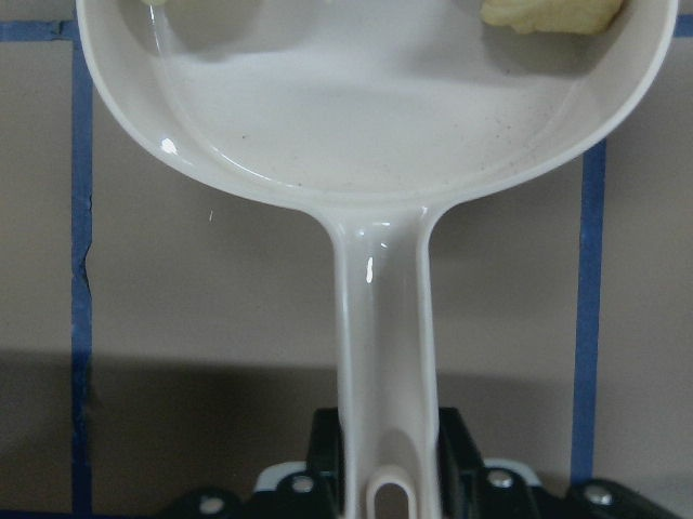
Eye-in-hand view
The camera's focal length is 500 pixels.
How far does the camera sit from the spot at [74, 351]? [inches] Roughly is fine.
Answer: Approximately 10in
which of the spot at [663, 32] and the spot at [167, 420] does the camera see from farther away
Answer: The spot at [167, 420]
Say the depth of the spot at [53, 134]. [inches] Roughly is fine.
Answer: Approximately 9in
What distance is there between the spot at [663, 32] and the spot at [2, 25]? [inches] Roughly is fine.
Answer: Approximately 11in
